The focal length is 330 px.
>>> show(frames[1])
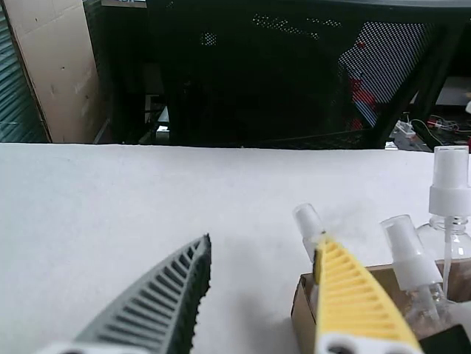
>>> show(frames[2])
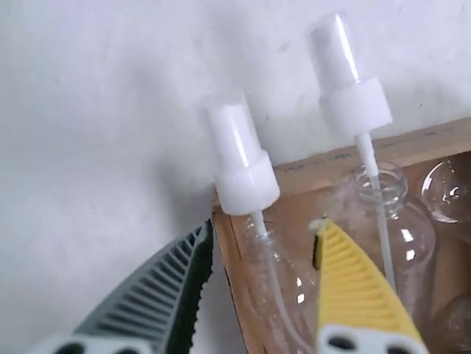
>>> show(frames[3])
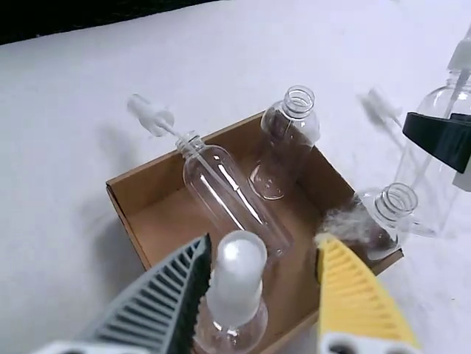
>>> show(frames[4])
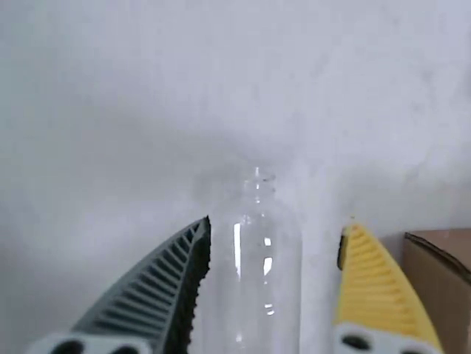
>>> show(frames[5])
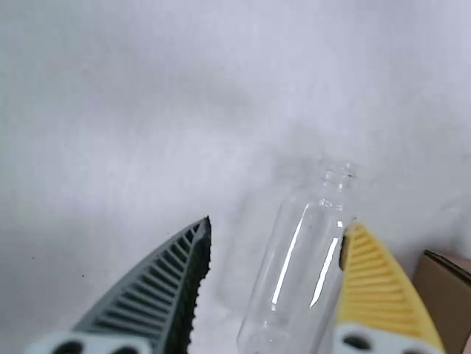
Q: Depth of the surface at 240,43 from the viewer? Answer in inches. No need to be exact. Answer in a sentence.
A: The image puts the surface at 240,43 at a depth of 6 inches.
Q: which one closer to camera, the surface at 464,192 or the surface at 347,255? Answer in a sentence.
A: Between the surface at 464,192 and the surface at 347,255, the one closer to the camera is the surface at 347,255.
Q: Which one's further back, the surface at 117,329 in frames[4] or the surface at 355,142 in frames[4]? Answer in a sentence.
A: For the surface at 117,329 in frames[4] versus the surface at 355,142 in frames[4], the deeper object is the surface at 355,142 in frames[4].
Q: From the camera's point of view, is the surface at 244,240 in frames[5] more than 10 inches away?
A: no
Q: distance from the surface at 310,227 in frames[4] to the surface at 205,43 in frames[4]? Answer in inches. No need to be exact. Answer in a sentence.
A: As the crow flies, the surface at 310,227 in frames[4] to the surface at 205,43 in frames[4] is 4 inches.
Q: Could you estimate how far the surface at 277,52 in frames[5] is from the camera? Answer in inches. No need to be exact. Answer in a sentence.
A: The range from the camera to the surface at 277,52 in frames[5] is 6 inches.
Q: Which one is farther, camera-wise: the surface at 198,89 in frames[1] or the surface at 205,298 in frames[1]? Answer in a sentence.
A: Between the surface at 205,298 in frames[1] and the surface at 198,89 in frames[1], the one that lies farther from the camera is the surface at 198,89 in frames[1].
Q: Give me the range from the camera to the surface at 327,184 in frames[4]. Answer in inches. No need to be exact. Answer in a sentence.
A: The range from the camera to the surface at 327,184 in frames[4] is 6 inches.
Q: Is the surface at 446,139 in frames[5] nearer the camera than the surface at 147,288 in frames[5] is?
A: no
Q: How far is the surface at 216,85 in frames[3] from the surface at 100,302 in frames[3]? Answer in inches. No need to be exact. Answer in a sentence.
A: The actual distance between the surface at 216,85 in frames[3] and the surface at 100,302 in frames[3] is close to 9 inches.
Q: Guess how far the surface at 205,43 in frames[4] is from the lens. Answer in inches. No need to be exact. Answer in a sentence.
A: The surface at 205,43 in frames[4] is at a depth of 5 inches.
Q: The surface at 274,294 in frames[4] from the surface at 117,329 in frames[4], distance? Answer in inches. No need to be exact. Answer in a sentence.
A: The surface at 117,329 in frames[4] lies at a distance from the surface at 274,294 in frames[4] of about 4 inches.
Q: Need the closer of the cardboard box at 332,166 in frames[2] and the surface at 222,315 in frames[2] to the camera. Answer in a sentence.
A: Looking at the cardboard box at 332,166 in frames[2] and the surface at 222,315 in frames[2], what sits nearer the lens is the cardboard box at 332,166 in frames[2].
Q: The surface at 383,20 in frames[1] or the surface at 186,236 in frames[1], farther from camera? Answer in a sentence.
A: Between the surface at 383,20 in frames[1] and the surface at 186,236 in frames[1], the object deeper in the scene is the surface at 383,20 in frames[1].
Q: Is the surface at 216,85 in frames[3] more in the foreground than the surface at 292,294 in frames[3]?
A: no
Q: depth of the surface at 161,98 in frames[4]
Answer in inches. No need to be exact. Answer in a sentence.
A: The surface at 161,98 in frames[4] is at a depth of 6 inches.
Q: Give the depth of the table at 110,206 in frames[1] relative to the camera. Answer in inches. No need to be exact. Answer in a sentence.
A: Measured from the camera, the table at 110,206 in frames[1] is 14 inches away.
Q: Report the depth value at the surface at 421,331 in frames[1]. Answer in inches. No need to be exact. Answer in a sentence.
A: The distance between the lens and the surface at 421,331 in frames[1] is 7 inches.
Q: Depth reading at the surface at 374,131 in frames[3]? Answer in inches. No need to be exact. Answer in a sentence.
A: The camera is separated from the surface at 374,131 in frames[3] by 14 inches.
